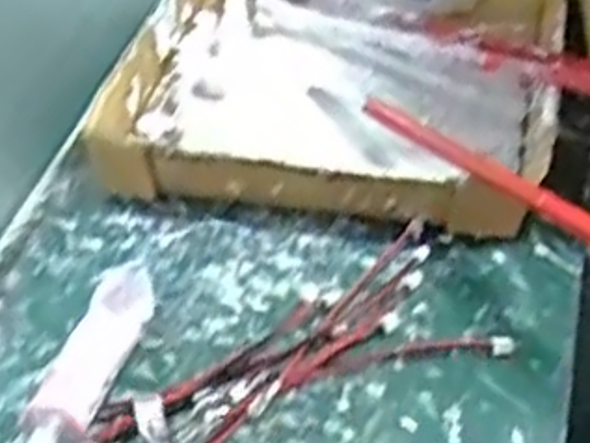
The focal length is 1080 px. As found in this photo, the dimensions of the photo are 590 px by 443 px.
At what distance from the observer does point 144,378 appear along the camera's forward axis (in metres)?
0.48

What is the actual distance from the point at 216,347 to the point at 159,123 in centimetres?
16.8

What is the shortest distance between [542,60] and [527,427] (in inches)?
8.41

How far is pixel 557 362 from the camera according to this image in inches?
18.53

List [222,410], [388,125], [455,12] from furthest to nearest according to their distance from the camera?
[455,12] → [388,125] → [222,410]

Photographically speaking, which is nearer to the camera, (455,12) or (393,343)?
(393,343)

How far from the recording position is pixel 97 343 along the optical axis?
487 mm

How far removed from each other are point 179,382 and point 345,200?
0.12m

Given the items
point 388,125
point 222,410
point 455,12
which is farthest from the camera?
point 455,12

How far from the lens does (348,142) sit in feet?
1.92

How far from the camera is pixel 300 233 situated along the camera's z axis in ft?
1.77

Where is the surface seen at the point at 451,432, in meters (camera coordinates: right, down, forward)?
(0.065, 0.088, 0.450)

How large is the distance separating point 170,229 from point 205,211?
0.02m

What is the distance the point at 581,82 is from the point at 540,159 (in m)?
0.06

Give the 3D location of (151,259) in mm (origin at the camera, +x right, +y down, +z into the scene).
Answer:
(-71, 19, 540)

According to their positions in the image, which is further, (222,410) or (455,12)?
(455,12)

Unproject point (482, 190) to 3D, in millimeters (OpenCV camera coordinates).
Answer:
(89, -14, 506)

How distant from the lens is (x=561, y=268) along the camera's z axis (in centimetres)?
51.0

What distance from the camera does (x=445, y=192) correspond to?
0.52 metres

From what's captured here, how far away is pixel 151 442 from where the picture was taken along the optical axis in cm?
45.5

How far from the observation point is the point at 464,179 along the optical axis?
1.669 ft

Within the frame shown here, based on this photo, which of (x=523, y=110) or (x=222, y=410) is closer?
(x=222, y=410)

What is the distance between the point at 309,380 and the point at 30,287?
14.9cm
